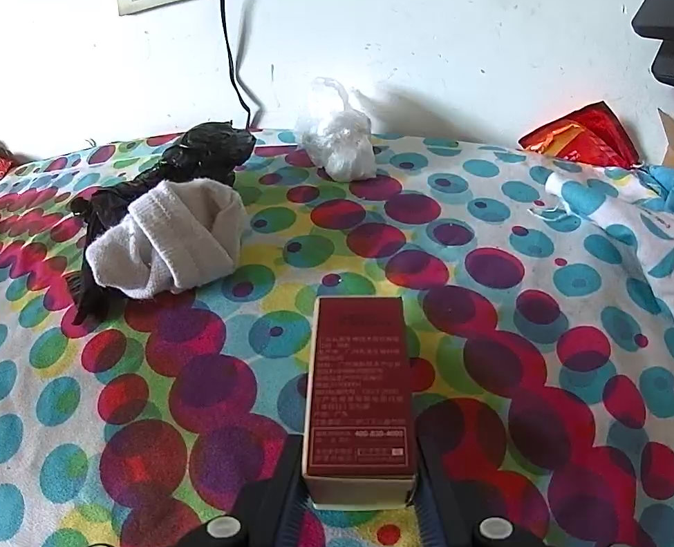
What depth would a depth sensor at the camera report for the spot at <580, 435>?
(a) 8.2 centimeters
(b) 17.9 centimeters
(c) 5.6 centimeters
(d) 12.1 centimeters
d

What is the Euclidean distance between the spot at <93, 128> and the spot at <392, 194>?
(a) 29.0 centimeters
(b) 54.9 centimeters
a

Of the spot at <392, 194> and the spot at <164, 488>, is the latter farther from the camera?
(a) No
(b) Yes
a

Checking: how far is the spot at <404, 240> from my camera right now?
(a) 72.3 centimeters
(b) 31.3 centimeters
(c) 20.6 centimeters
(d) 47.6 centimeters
c

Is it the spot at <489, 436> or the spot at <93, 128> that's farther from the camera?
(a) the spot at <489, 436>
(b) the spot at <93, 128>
b

